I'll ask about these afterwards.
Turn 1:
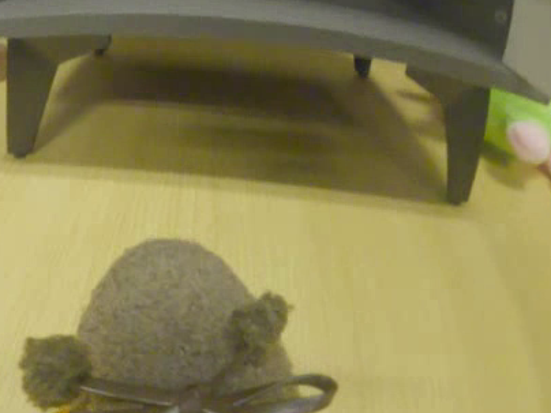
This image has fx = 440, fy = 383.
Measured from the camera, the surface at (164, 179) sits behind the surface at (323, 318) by 3 inches.
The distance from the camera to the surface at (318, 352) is 8 inches.
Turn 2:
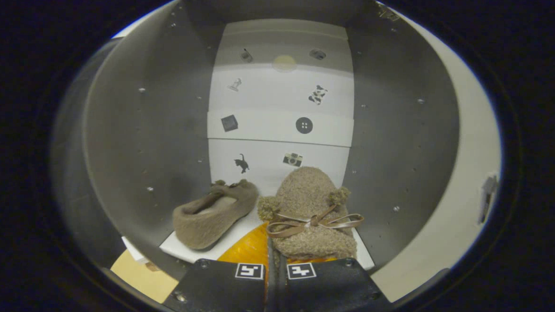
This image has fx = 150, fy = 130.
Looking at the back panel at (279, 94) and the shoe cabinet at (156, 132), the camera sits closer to the shoe cabinet.
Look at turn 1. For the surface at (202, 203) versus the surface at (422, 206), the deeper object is the surface at (422, 206).
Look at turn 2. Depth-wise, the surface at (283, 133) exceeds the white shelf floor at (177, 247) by 7 inches.
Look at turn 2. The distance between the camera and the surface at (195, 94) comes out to 11 inches.
